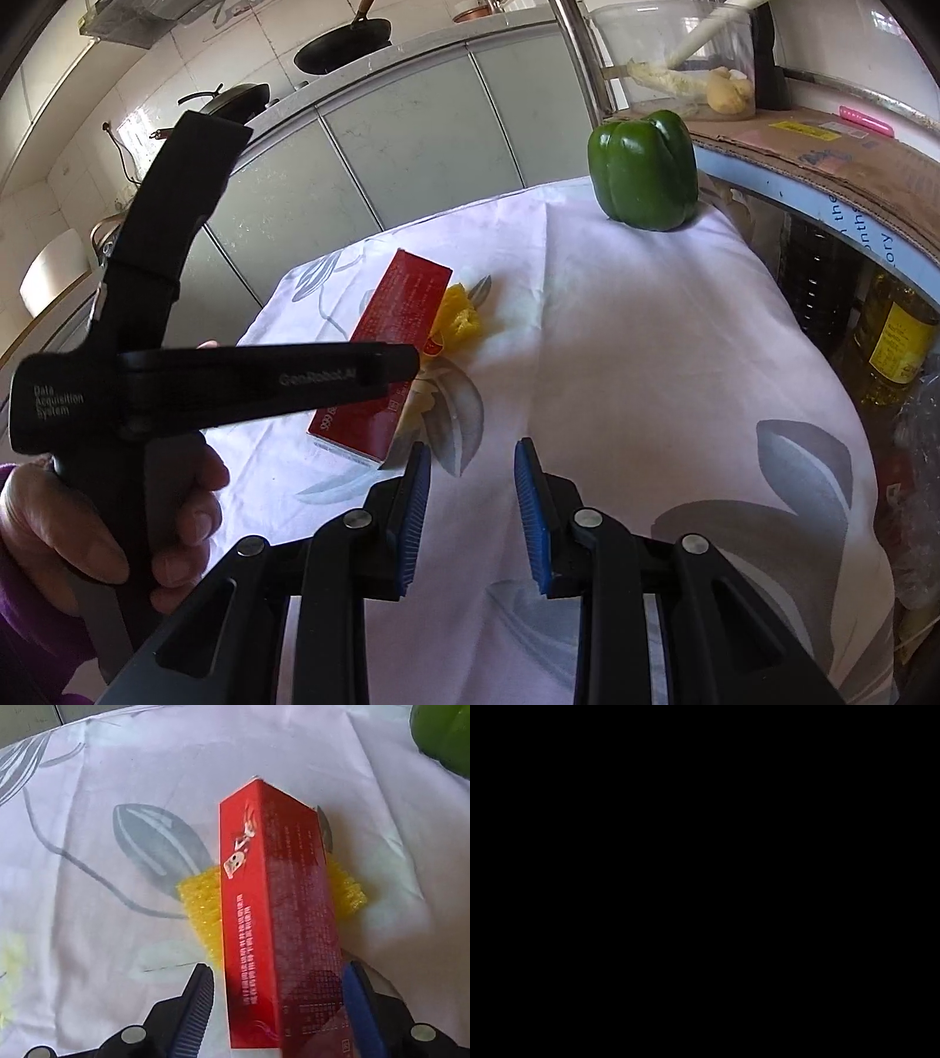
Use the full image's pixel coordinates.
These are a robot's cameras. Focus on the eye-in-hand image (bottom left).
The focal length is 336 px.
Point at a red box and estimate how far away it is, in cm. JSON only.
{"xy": [283, 952], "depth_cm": 10.8}
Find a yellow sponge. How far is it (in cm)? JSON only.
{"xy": [200, 915], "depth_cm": 15.2}
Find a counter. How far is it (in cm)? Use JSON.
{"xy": [445, 925], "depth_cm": 16.4}
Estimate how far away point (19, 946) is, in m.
0.142
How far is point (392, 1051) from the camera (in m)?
0.071
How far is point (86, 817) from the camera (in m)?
0.186
